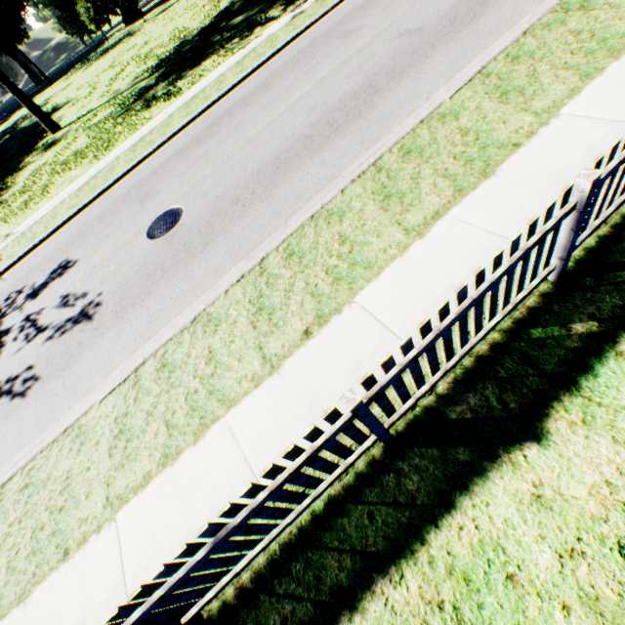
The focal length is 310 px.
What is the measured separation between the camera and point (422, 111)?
6.02 m

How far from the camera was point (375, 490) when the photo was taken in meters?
2.99

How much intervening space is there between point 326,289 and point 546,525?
3250mm

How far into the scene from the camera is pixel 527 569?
7.66 feet

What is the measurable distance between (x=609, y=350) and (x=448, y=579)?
96.0 inches

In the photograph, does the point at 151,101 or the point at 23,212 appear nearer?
the point at 23,212

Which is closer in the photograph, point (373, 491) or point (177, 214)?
point (373, 491)

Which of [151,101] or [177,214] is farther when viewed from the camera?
[151,101]

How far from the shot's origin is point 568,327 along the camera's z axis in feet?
10.1

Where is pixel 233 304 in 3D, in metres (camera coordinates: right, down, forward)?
(-1.27, -0.13, 5.05)

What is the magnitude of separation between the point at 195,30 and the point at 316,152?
2352cm

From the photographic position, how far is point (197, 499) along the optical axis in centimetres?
355

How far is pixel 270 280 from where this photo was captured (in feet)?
16.4

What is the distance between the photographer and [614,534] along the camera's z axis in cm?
226

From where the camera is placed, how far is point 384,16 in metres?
9.37

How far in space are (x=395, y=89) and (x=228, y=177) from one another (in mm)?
4322

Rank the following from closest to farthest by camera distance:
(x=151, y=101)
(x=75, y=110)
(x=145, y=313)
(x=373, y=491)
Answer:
(x=373, y=491), (x=145, y=313), (x=151, y=101), (x=75, y=110)

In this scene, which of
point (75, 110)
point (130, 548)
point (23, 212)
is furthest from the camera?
point (75, 110)

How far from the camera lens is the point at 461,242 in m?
3.97

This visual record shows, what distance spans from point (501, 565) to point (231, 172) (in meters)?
8.47

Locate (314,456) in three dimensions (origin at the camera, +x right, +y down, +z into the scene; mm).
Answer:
(19, 1101, 2389)

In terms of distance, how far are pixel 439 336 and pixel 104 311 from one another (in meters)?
6.94

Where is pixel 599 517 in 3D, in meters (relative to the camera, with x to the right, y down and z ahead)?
(2.14, 1.53, 2.34)
